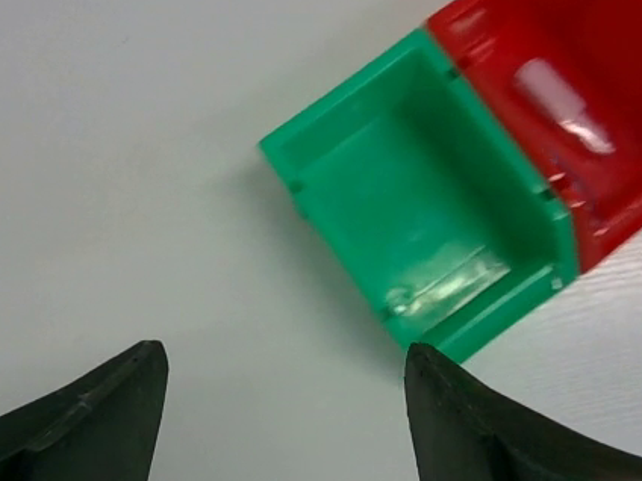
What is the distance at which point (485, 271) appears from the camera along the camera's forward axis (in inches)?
15.87

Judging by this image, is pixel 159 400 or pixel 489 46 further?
pixel 489 46

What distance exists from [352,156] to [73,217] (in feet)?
0.67

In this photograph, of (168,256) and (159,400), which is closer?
(159,400)

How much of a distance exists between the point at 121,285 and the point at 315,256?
5.49 inches

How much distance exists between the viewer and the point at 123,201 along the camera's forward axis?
0.42 meters

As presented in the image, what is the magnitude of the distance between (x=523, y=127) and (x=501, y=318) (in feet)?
0.45

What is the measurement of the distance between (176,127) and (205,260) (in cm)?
10.0

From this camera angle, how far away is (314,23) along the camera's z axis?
1.446 feet

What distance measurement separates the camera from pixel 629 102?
39.5 cm

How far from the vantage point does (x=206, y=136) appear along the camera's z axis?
0.43 meters

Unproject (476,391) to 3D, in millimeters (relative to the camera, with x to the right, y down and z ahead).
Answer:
(28, 27, 105)

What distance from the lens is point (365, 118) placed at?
407 mm

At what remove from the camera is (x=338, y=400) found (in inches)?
15.64

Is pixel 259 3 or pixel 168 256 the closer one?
pixel 168 256

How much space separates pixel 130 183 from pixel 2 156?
0.10 m

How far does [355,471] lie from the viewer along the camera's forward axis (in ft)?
1.28

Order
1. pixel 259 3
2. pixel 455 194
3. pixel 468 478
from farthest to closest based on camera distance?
pixel 259 3 → pixel 455 194 → pixel 468 478

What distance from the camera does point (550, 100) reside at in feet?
1.33

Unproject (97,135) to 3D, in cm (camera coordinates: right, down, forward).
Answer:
(-16.3, -7.7, 43.4)

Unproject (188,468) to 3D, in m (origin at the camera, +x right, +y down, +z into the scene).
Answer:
(-0.091, 0.157, 0.394)

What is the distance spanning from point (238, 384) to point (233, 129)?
182 millimetres

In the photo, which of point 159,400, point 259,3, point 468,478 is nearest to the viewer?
point 468,478
